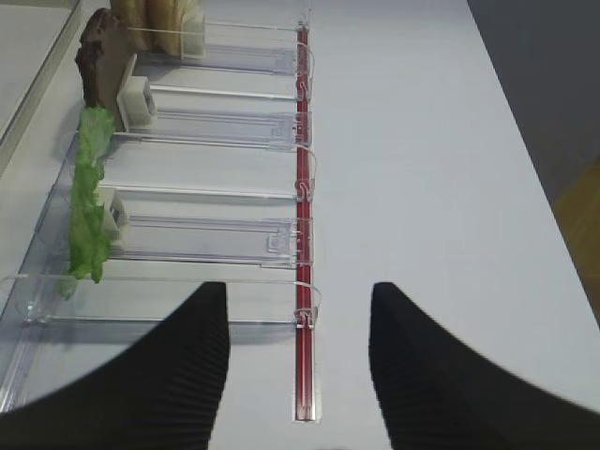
1. Lateral shift needed to align the end effector with the red strip at pixel (305, 366)? Tell me briefly.
That's 0.1 inches to the right.
2. How far in the gripper's pointing direction does the red strip at pixel (305, 366) lie beyond the fingertips? Tell me briefly.
Around 4.9 inches to go.
3. Would the jaws have to travel up or down in the wrist-cam image to be aimed directly at the red strip at pixel (305, 366)? Tell me briefly.
Down.
